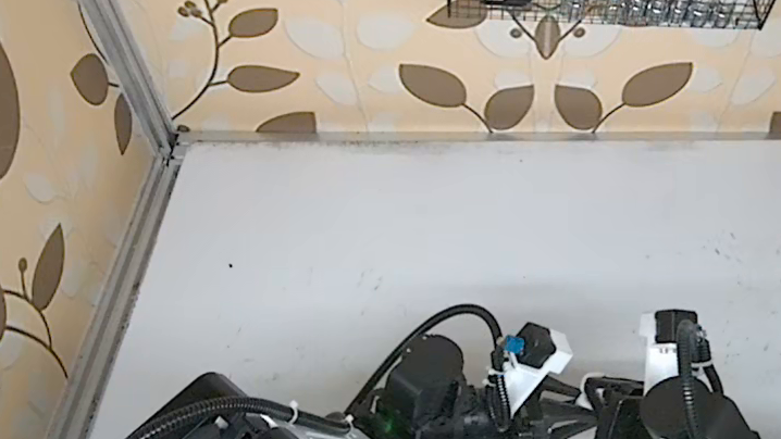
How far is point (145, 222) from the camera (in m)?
1.190
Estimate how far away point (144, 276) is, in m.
1.084
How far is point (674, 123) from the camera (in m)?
1.238
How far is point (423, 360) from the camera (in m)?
0.707
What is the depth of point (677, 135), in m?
1.246
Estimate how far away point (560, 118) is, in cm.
124.7
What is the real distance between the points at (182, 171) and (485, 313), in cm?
65.0
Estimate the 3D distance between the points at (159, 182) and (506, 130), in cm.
54.5
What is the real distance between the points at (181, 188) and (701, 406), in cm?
86.9
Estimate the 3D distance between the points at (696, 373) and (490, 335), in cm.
19.0
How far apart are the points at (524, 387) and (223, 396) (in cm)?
30.2
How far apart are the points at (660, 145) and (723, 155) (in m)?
0.097
